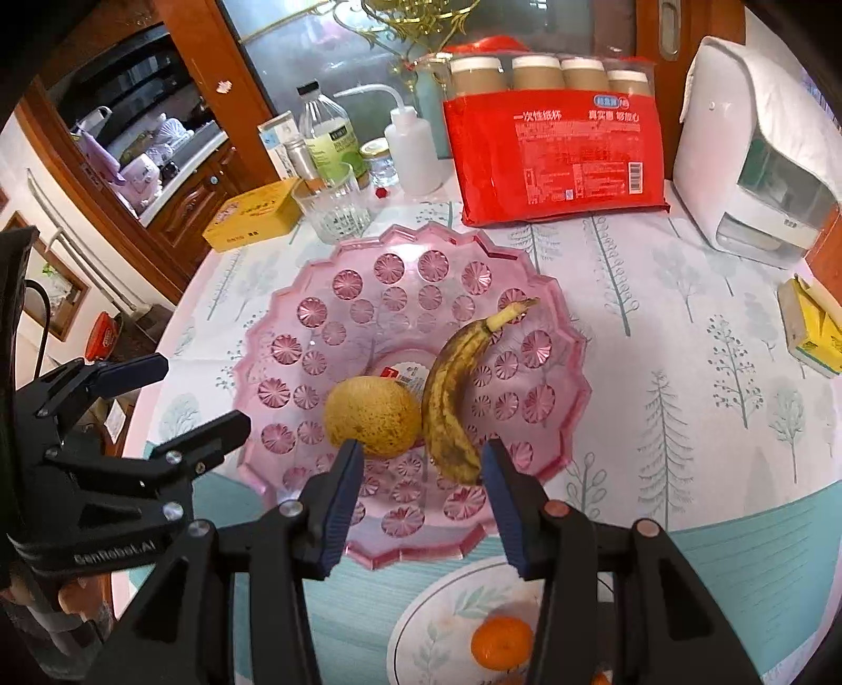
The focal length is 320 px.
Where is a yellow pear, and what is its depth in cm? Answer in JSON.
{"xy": [373, 416], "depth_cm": 21.1}
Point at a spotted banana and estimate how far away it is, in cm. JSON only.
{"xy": [452, 400], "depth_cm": 23.5}
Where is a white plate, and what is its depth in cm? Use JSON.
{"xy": [448, 605], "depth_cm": 19.7}
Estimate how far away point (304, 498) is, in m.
0.084
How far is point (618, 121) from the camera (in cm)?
23.3
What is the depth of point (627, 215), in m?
0.331
